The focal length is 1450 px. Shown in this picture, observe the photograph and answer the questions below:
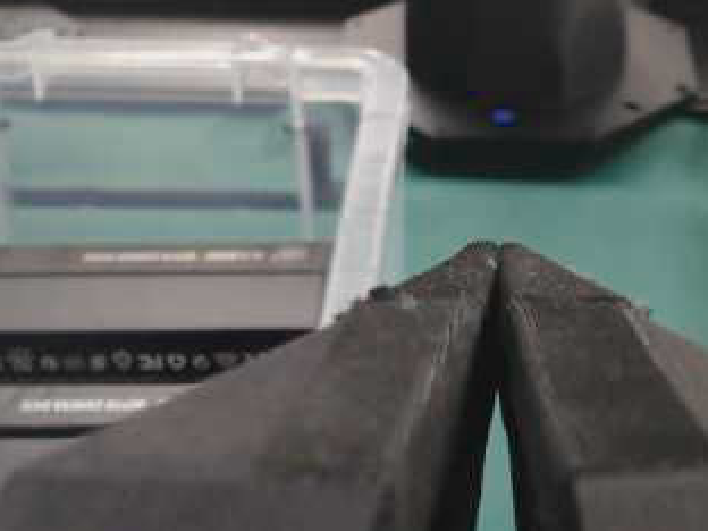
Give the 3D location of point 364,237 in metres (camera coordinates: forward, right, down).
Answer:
(0.409, 0.003, -0.008)

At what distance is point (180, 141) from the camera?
534 mm

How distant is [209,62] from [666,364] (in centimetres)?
44.1

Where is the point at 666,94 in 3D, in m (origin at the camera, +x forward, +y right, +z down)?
(0.752, 0.165, -0.091)

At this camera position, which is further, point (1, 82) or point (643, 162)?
point (643, 162)

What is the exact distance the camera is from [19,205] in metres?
0.545

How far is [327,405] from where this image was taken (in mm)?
78

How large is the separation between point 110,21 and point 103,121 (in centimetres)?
37.9

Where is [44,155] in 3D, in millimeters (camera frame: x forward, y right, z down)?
(534, -112, -40)

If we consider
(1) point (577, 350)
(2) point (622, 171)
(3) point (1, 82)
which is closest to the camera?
(1) point (577, 350)

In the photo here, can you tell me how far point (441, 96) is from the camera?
2.469 ft

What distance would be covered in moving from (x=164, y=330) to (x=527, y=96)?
60.8 centimetres

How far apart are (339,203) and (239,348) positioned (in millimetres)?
151

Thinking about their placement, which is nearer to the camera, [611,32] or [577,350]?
[577,350]

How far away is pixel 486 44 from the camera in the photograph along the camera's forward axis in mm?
731

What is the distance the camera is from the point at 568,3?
72.2cm

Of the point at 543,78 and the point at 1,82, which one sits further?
the point at 543,78

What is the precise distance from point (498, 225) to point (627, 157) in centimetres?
9.4

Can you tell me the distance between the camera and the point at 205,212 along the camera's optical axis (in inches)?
21.88

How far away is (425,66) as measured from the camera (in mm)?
764

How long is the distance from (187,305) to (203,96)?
0.370 m

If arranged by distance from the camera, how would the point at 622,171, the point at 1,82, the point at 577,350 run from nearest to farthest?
1. the point at 577,350
2. the point at 1,82
3. the point at 622,171

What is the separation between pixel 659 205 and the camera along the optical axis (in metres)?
0.687
